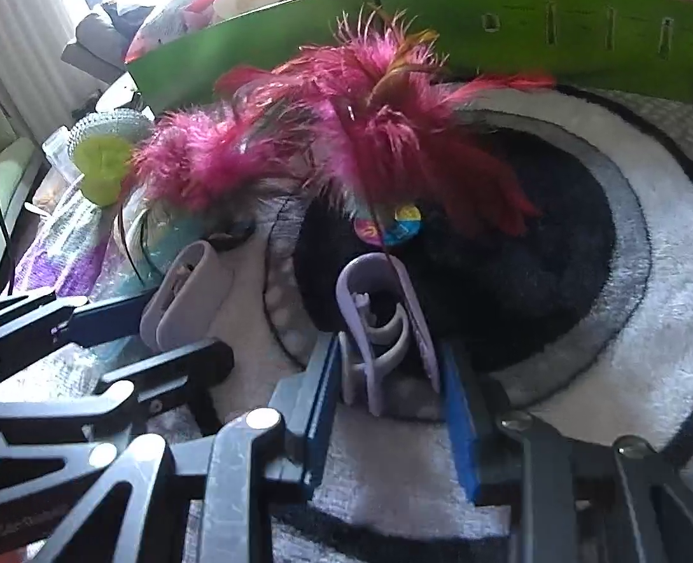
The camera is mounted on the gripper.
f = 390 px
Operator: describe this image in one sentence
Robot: Black gripper fingers with blue pads reach around a lilac plastic clip-like piece on a rug with black, grey and white rings, with bright pink feathers behind it, another lilac piece to the left and a green panel at the back.
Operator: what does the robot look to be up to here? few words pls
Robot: picking up a lilac clip-like item
Operator: Depth estimate for the spot at (x=674, y=341), please. Use centimetres.
Robot: 9.5 centimeters
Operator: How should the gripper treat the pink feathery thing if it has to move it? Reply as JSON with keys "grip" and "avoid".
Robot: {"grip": "light, closing on a firm part rather than the plumes", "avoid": "crushing or pulling the feathers"}
Operator: How much distance lies between point (x=493, y=280) and point (x=146, y=522), point to point? Use centimetres.
Robot: 12.7 centimeters
Operator: How far is the spot at (x=674, y=341) from point (x=306, y=109)? Use centimetres.
Robot: 14.5 centimeters
